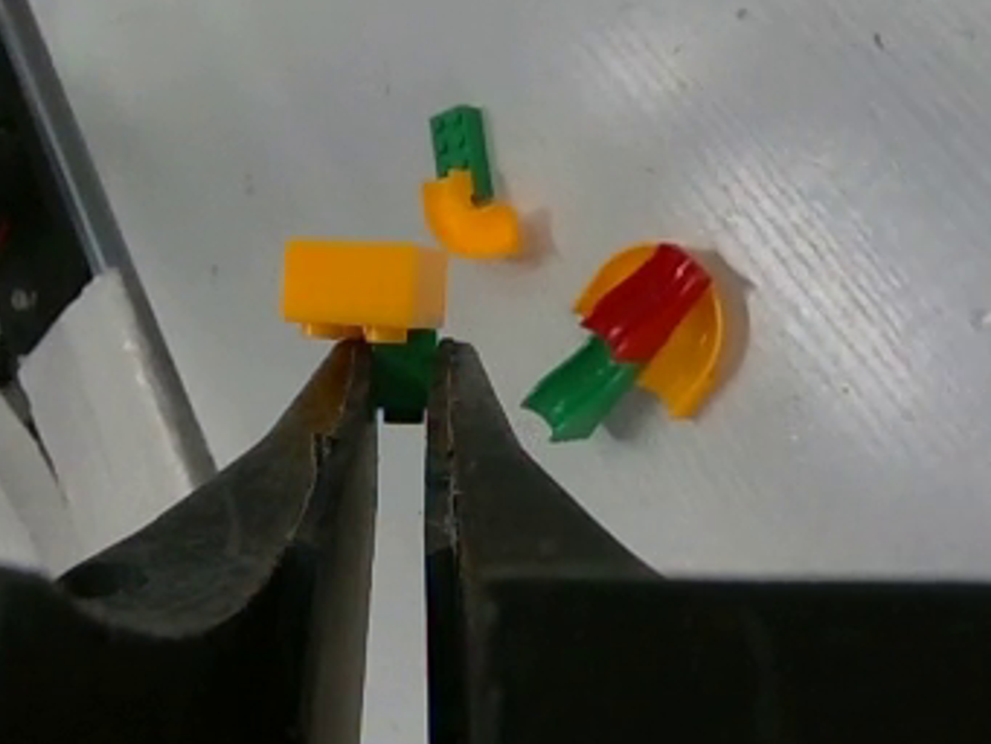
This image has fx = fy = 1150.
the small orange plastic brick at (382, 294) measured width (meters)	0.011
the small orange plastic brick at (382, 294) length (meters)	0.019
nearer item, the small orange plastic brick at (382, 294) vs the curved orange lego at (478, 231)	small orange plastic brick
